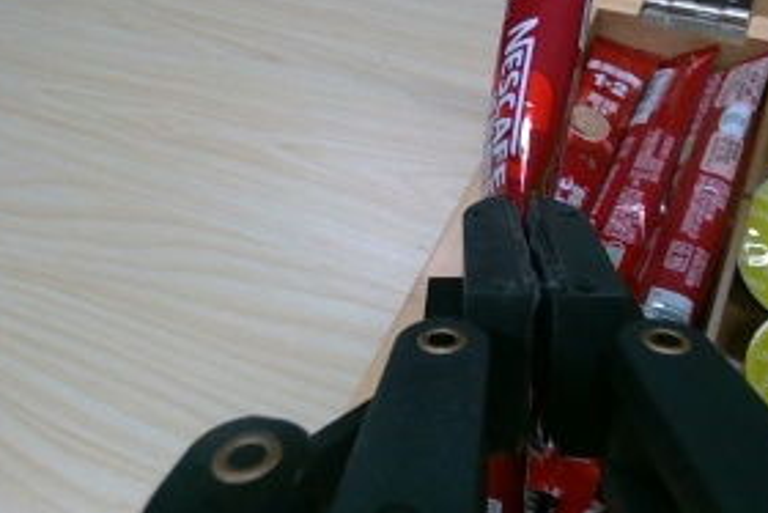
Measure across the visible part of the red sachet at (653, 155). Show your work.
Physical size ≈ 1.9 cm
Endpoints: (624, 143), (677, 166)
Size in pixels = sqrt((677 - 624)^2 + (166 - 143)^2) = 58 px
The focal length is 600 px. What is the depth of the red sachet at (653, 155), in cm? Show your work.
Depth = focal length * physical size / size in pixels = 600 * 1.9 / 58 = 19.7 cm
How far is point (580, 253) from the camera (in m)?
0.087
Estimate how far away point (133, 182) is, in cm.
31.6
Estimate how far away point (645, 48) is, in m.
0.231
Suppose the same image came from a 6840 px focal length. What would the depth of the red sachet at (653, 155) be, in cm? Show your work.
Depth = focal length * physical size / size in pixels = 6840 * 1.9 / 58 = 224.1 cm
